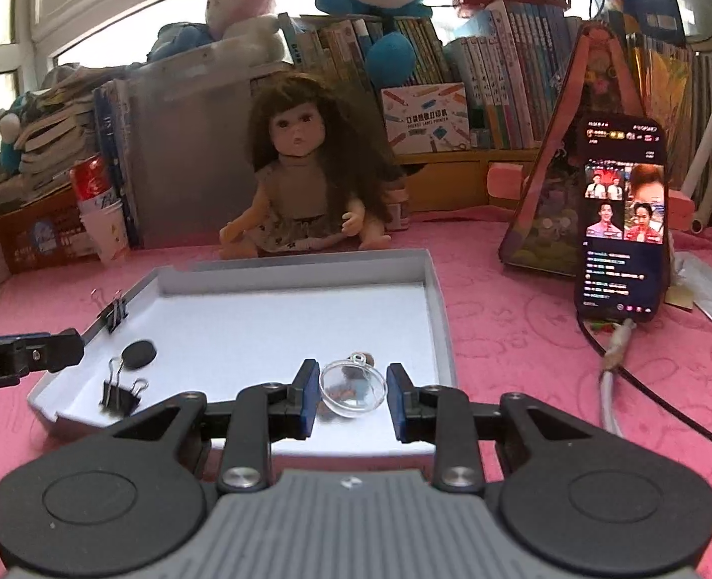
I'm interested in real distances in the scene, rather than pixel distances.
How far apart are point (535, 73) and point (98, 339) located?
0.64 meters

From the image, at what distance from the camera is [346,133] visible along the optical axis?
414 mm

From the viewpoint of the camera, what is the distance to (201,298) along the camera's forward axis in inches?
14.73

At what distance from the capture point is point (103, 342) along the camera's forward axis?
11.46 inches

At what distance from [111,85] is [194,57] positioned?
152 millimetres

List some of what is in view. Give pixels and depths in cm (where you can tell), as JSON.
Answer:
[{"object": "black binder clip", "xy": [121, 394], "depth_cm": 22.8}, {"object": "small black disc", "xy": [138, 353], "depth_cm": 28.2}, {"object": "phone", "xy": [621, 220], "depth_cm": 24.2}, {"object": "clear plastic ball", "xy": [351, 390]}, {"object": "pink box", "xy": [558, 159], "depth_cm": 28.6}]

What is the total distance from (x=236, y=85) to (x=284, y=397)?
1.712 feet

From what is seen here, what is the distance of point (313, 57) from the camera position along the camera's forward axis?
1.590 ft

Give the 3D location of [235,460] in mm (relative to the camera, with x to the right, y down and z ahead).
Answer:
(-22, 32, 62)

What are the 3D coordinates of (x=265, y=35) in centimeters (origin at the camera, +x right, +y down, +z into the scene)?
(-14.1, -39.6, 47.7)

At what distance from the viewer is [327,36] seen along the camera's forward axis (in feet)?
1.55

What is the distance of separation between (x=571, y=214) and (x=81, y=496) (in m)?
0.38

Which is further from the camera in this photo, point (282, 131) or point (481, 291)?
point (282, 131)

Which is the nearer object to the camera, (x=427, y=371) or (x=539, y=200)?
(x=427, y=371)

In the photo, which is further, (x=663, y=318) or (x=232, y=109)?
(x=232, y=109)

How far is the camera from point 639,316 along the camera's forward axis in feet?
0.80

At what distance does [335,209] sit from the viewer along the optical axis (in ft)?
1.46

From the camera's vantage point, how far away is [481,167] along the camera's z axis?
19.05 inches
